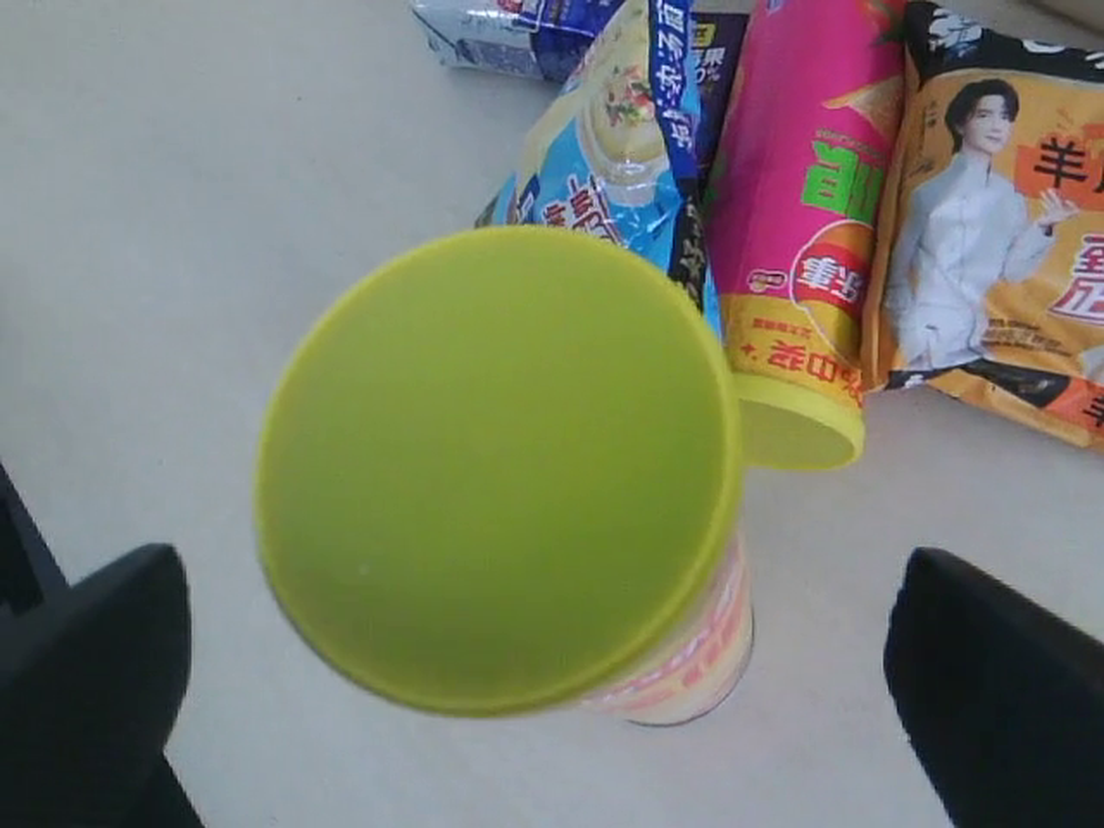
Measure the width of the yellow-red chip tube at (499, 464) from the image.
~2.7 inches
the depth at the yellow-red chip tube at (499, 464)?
~4.5 inches
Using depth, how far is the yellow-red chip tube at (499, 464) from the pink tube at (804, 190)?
~8.4 inches
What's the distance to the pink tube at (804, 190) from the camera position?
~11.4 inches
